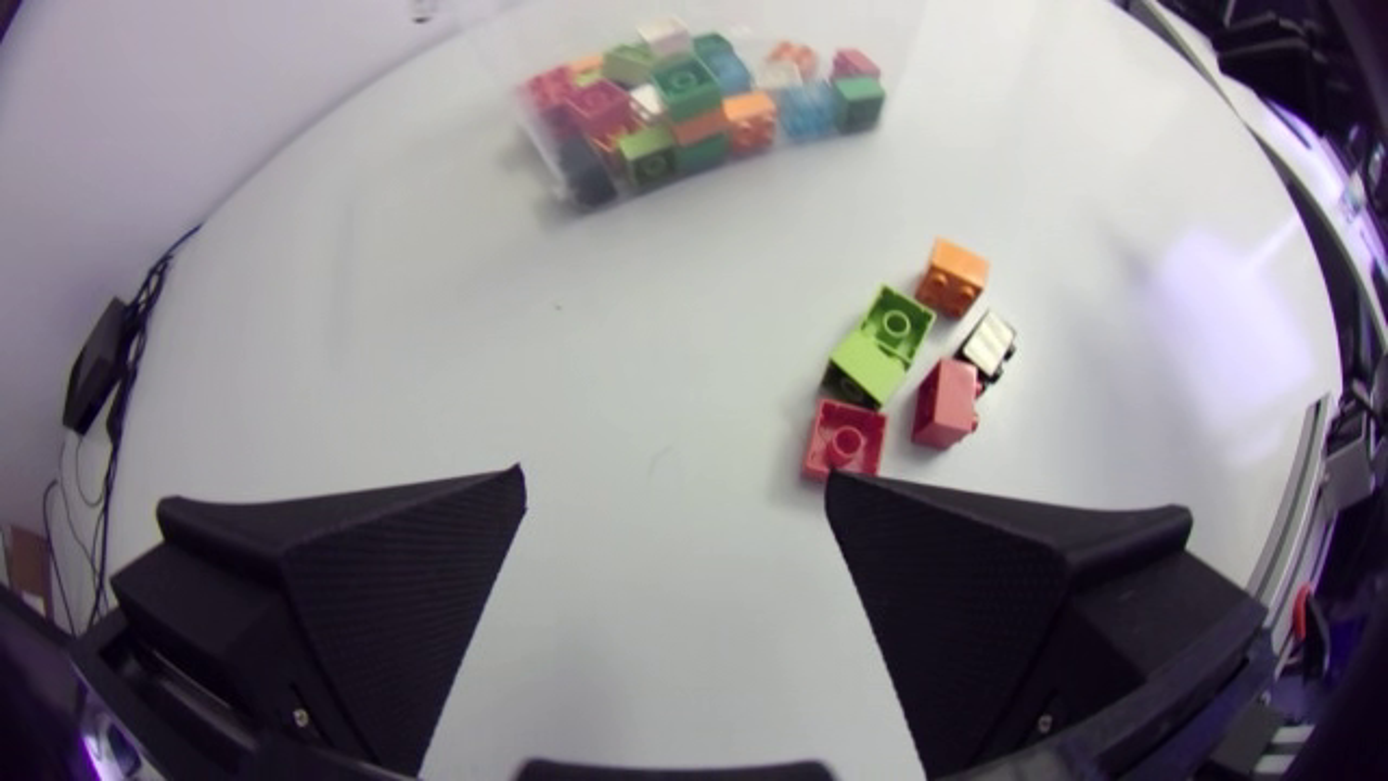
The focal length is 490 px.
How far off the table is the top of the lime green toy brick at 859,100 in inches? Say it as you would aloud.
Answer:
Two inches.
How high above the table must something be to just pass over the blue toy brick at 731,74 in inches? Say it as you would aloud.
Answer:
Three inches.
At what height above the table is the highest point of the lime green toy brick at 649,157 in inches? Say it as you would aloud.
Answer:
Two inches.
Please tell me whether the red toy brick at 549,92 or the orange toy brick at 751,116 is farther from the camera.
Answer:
The orange toy brick.
